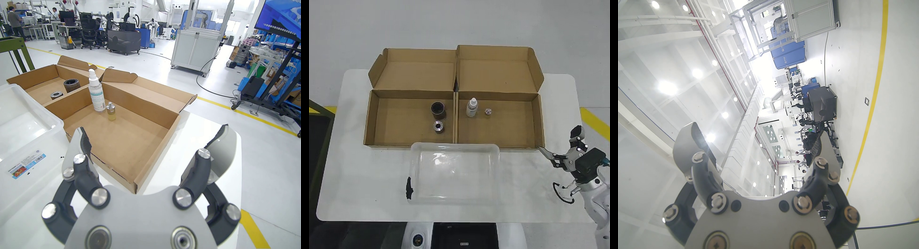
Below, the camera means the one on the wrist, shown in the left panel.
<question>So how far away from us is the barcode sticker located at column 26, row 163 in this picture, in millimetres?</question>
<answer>I'd say 179 millimetres.</answer>
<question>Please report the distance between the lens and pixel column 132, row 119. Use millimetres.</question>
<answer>Roughly 385 millimetres.</answer>
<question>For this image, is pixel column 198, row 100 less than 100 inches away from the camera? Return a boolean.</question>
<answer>True</answer>
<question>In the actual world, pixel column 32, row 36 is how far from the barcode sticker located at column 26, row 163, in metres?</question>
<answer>About 7.641 metres.</answer>
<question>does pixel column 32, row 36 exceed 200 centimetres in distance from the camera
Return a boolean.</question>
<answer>True</answer>
